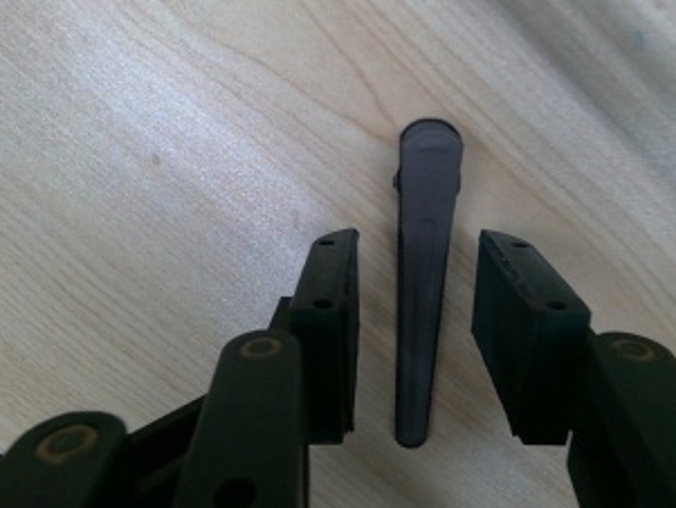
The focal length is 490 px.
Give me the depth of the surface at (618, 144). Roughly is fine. The depth is 103 millimetres.
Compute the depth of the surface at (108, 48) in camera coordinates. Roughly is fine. Roughly 113 millimetres.
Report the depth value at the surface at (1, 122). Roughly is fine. Looks like 121 millimetres.
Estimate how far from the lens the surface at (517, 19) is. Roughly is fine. 100 millimetres or so.
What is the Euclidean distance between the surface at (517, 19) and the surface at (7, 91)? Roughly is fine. About 116 millimetres.
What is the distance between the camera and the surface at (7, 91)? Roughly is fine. Close to 119 millimetres.
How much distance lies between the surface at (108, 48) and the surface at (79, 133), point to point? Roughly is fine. It's about 21 millimetres.
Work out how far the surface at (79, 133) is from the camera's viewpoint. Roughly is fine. Close to 119 millimetres.
